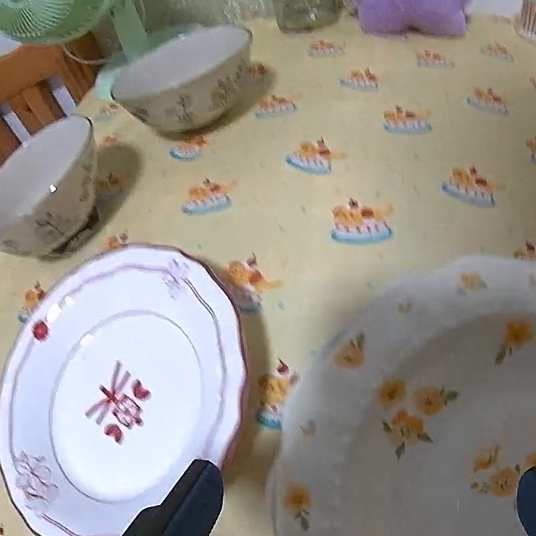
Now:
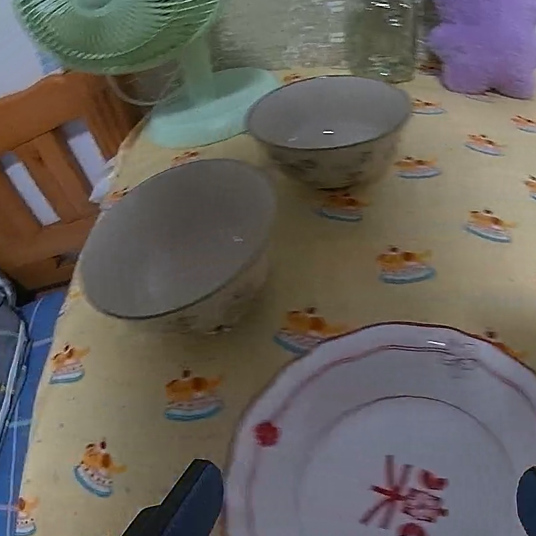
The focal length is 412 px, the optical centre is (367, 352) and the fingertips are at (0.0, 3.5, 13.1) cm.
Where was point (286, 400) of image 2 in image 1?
[56, 306]
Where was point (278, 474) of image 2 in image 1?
[43, 366]
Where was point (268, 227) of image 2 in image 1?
[68, 168]
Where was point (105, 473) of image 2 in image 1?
out of view
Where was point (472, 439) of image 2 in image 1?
[181, 354]
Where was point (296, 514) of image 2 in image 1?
[51, 399]
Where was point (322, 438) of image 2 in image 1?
[82, 341]
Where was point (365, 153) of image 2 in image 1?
[183, 98]
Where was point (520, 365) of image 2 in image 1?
[218, 287]
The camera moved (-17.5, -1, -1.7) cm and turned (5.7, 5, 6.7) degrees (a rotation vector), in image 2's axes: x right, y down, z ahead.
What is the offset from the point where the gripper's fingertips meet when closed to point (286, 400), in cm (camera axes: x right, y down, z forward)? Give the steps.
Same point in image 1: (56, 306)
Lens distortion: too large to triangulate
Estimated depth: about 20.6 cm
Right of the camera = (x - centre x) * depth / focal length = (286 - 367) * 20.6 / 412 = -4.1 cm
Down from the camera = (y - centre y) * depth / focal length = (400 - 352) * 20.6 / 412 = 2.4 cm
From the fingertips = (right, down, depth) - fingertips = (-4.1, 2.4, 20.6) - (0.0, 3.5, 13.1) = (-4.1, -1.1, 7.5) cm
Between the fingers? no
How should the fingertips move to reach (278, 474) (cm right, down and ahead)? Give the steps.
Same point in image 1: (43, 366)
Lens distortion: too large to triangulate
Estimated depth: about 19.7 cm
Right of the camera: about -4.5 cm
Down from the camera: about 6.1 cm
From the fingertips = (right, down, depth) - fingertips = (-4.5, 6.1, 19.7) - (0.0, 3.5, 13.1) = (-4.5, 2.6, 6.6) cm
Between the fingers? no
